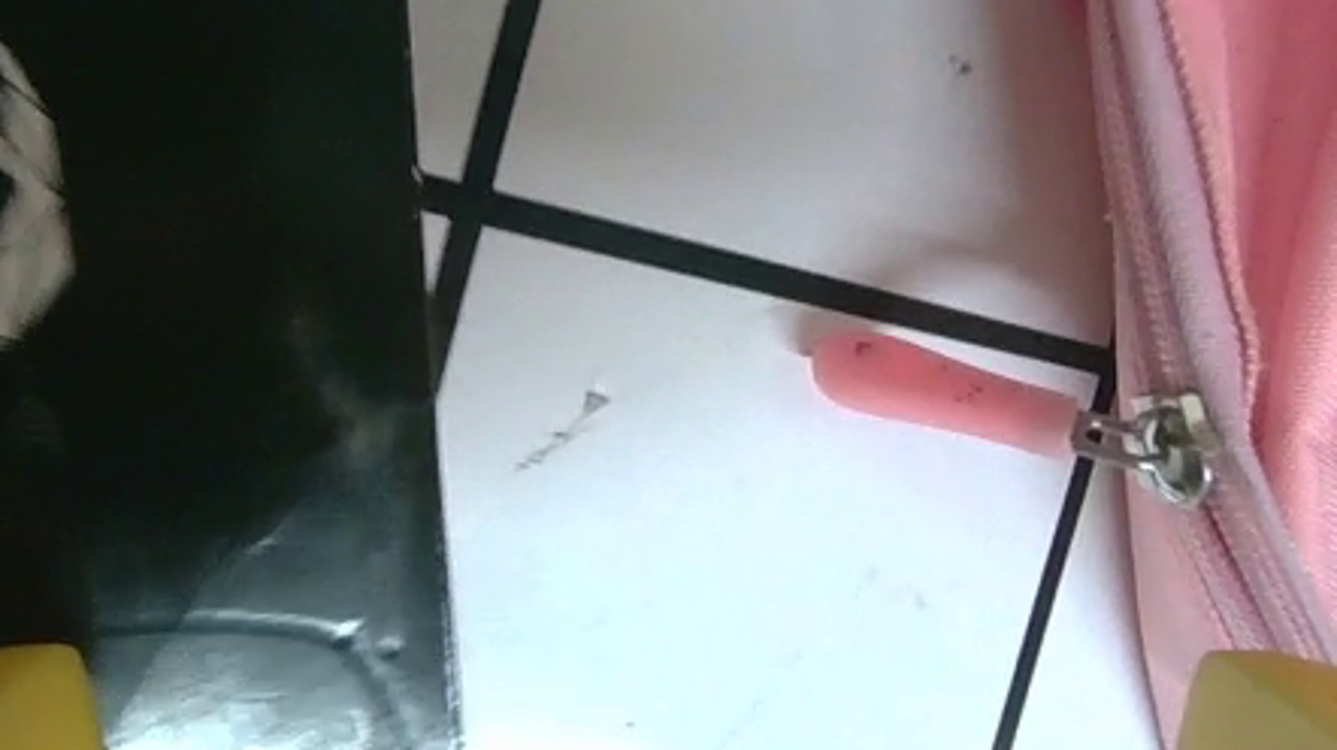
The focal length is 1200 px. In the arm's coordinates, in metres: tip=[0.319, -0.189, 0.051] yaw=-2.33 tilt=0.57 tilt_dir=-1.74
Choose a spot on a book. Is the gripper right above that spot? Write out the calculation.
Book: pixel (25, 143)
Going straight down, the gripper lands at: (457, 530)
Gap right in the picture ≈ -0.039 m
Gap up in the picture ≈ 0.043 m
Picture right, in the arm's axes = (cos(yaw), sin(yaw)) = (cos(-2.33), sin(-2.33)) = (-0.688, -0.725)
Picture up, in the arm's axes = (-sin(yaw), cos(yaw)) = (0.725, -0.688)
Move = gap right × picture right + gap up × picture up = -0.039 × (-0.688, -0.725) + 0.043 × (0.725, -0.688) = (0.058, -0.001) m
Goal = tip + move = (0.319, -0.189) + (0.058, -0.001) = (0.377, -0.190) m
Length of the move = √(0.058² + (-0.001)²) = 0.058 m
Lined up (within 0.02 m)? 0.058 ≥ 0.02, so no
